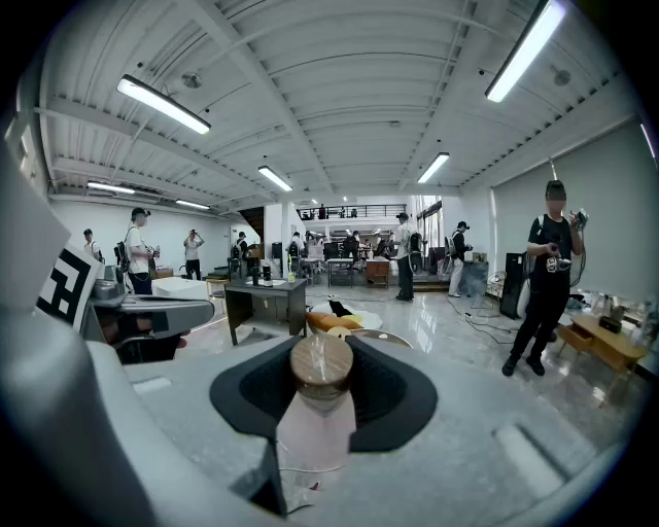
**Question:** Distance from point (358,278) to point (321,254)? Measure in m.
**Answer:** The Euclidean distance from point (321,254) to point (358,278) measures 1.42 m.

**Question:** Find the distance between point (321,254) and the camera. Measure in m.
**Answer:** In camera coordinates, point (321,254) has a depth of 5.02 m.

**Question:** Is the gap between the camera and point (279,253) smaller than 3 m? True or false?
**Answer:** false

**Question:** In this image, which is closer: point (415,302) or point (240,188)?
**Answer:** Comparing how far point (415,302) and point (240,188) are from the camera, the nearer is point (415,302).

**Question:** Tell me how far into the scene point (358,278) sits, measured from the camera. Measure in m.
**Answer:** Looking through the camera, point (358,278) is about 4.43 m away.

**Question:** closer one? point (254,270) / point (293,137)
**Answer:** When point (254,270) and point (293,137) are compared by distance to the camera, the closer is point (254,270).

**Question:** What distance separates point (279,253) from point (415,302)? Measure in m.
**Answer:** In the real scene, point (279,253) and point (415,302) are separated by 4.10 m, point to point.

